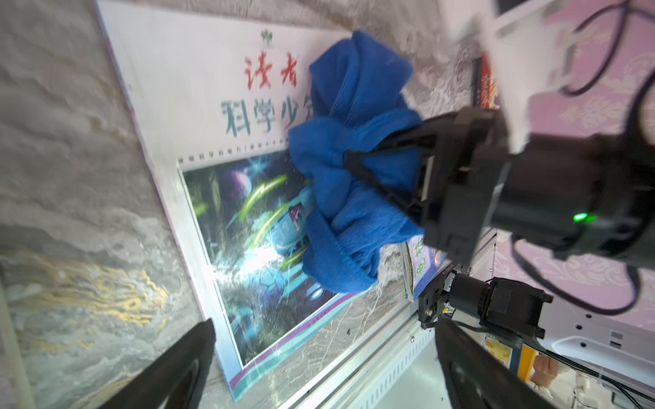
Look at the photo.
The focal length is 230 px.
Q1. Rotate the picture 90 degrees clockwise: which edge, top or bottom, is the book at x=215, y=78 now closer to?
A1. top

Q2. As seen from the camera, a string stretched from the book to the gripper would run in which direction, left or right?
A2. right

